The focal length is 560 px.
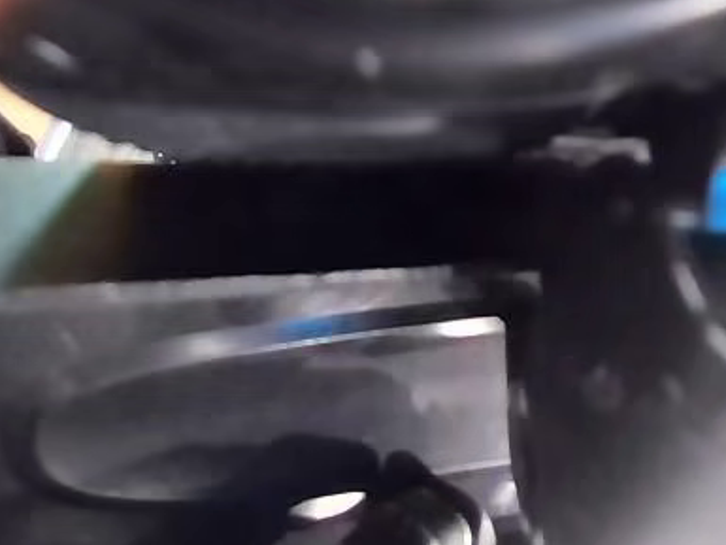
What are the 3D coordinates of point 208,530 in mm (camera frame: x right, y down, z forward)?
(-29, 50, 108)

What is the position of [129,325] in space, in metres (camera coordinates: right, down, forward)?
(-0.033, 0.008, 0.082)

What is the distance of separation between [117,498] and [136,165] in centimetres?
5.7

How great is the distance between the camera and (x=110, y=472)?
3.82 inches

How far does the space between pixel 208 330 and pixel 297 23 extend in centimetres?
5.1

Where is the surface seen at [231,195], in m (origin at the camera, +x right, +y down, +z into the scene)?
(-0.020, -0.011, 0.087)

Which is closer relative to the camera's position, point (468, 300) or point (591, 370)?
point (591, 370)

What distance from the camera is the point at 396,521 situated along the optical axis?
109 mm

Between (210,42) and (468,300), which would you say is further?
(468,300)

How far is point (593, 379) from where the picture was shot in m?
0.07

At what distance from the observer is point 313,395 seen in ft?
0.33

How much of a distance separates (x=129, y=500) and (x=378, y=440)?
4.5cm

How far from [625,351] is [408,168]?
0.131ft

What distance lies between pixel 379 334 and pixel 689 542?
55 mm

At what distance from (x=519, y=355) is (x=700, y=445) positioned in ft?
0.12

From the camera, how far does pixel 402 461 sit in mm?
116

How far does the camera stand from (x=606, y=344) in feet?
0.21

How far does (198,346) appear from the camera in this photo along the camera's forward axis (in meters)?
0.09

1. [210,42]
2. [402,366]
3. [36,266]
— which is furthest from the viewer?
[402,366]

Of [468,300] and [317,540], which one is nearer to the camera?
[468,300]

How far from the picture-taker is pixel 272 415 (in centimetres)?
10.1

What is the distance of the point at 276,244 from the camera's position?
0.08m

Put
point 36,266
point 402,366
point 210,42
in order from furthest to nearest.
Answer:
1. point 402,366
2. point 36,266
3. point 210,42
